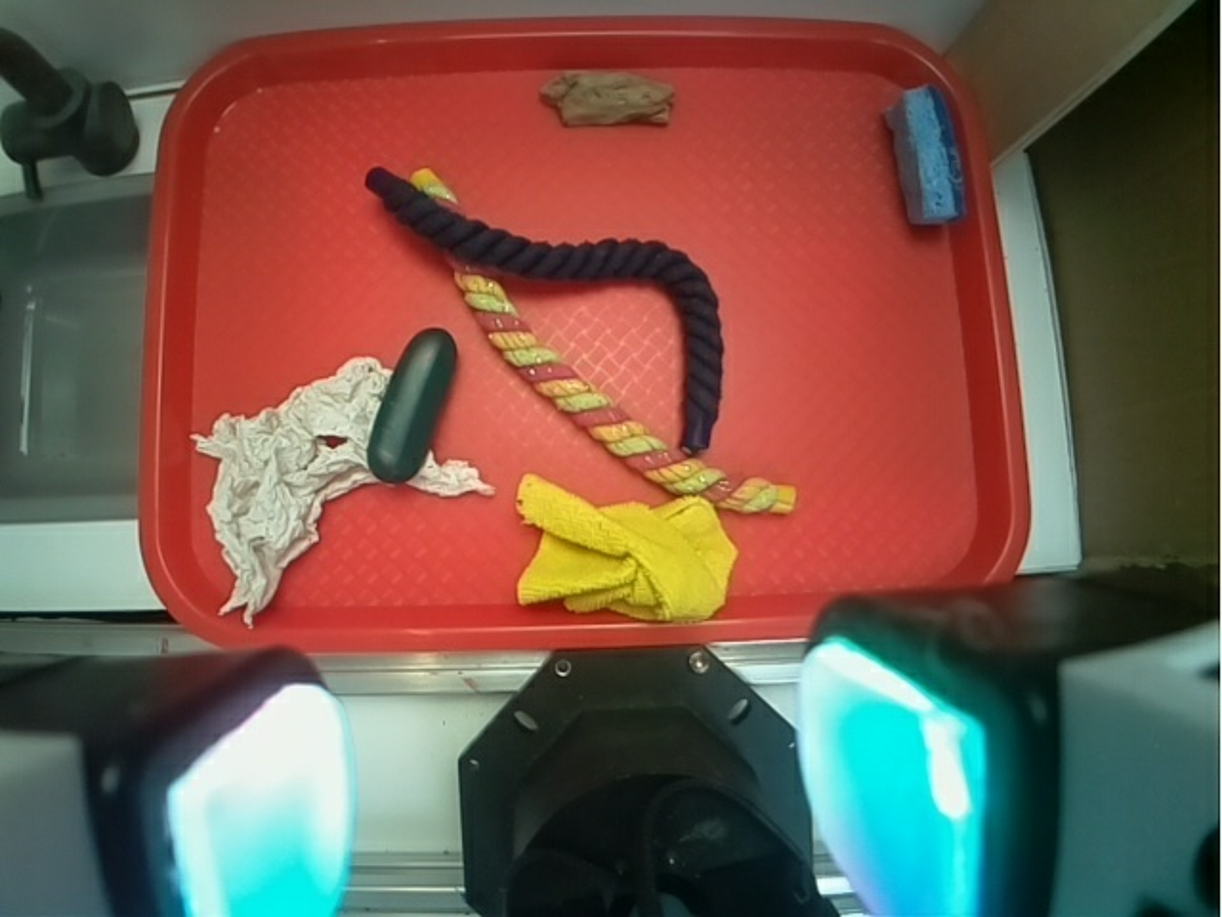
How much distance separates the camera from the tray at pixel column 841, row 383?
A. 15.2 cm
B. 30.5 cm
B
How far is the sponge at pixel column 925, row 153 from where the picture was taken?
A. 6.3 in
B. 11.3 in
B
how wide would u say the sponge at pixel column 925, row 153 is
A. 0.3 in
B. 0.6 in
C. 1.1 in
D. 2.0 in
C
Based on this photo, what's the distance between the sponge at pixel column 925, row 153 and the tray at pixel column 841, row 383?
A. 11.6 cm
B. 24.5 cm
A
